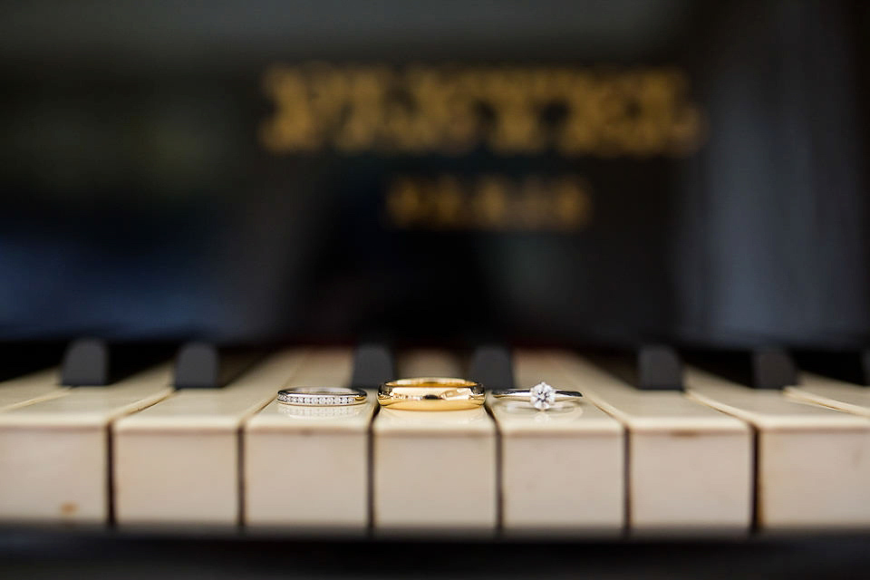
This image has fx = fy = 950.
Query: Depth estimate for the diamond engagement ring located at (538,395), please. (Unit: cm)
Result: around 18.6 cm
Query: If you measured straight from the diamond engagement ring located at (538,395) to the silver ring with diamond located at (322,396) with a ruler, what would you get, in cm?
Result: around 4.2 cm
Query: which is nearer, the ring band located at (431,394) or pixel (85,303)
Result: the ring band located at (431,394)
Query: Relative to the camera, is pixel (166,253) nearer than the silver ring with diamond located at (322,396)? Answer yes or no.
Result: no
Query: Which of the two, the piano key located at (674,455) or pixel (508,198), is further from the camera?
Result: pixel (508,198)
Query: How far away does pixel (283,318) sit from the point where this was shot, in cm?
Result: around 25.0 cm
